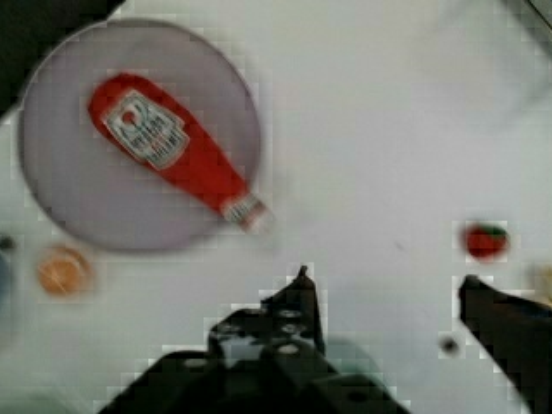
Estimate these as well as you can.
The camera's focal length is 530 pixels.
| distance from the ketchup @ [173, 150] to the surface at [413, 368] | 345mm. |
| estimated depth of the surface at [439, 347] | 579mm. |
| the plate @ [85, 197] observed depth | 572mm. |
| the surface at [442, 283] distance to camera | 583mm. |
